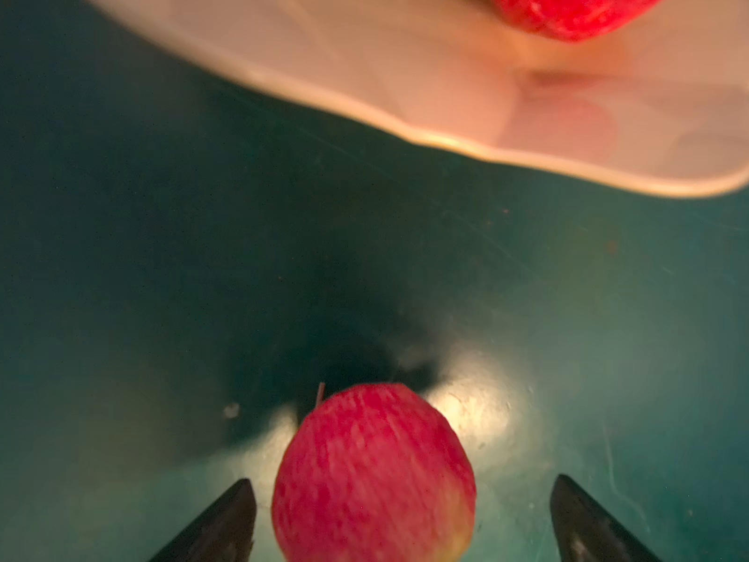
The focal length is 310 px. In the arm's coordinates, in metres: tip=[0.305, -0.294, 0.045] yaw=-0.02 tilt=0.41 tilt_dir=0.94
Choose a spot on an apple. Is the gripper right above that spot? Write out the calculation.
Apple: at (374, 473)
Spot straight below the gripper: (405, 468)
Offset right in the picture ≈ -0.011 m
Offset up in the picture ≈ 0.008 m
Picture right, in the arm's axes = (cos(yaw), sin(yaw)) = (cos(-0.02), sin(-0.02)) = (1.000, -0.020)
Picture up, in the arm's axes = (-sin(yaw), cos(yaw)) = (0.020, 1.000)
Move = offset right * picture right + offset up * picture up = -0.011 * (1.000, -0.020) + 0.008 * (0.020, 1.000) = (-0.011, 0.008) m
New position = tip + move = (0.305, -0.294) + (-0.011, 0.008) = (0.294, -0.286) m
Length of the move = sqrt((-0.011)^2 + 0.008^2) = 0.014 m
Lined up (within 0.02 m)? 0.014 < 0.02, so yes
